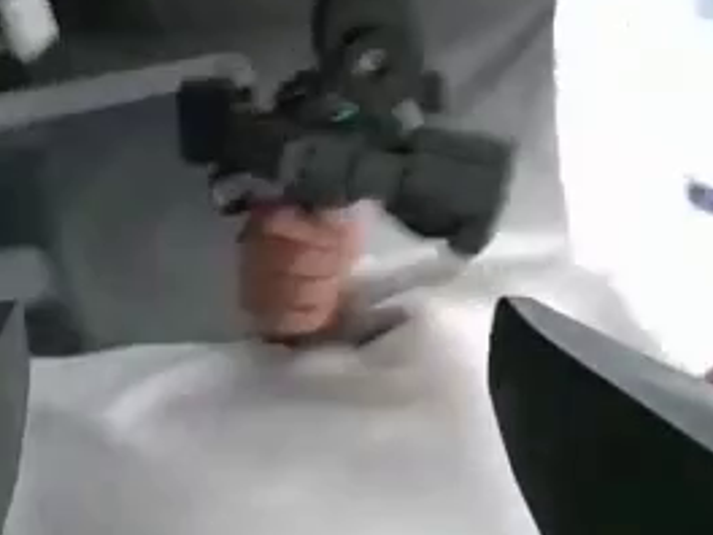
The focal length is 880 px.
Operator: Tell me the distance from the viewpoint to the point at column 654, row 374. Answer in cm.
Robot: 9.2 cm
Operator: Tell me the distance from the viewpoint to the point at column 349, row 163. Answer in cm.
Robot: 40.2 cm
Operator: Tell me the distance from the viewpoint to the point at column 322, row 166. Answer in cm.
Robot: 40.1 cm
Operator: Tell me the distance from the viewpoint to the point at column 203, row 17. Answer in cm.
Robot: 97.0 cm
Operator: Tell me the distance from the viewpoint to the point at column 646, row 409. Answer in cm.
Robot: 8.3 cm
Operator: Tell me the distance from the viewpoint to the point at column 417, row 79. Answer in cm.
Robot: 41.8 cm
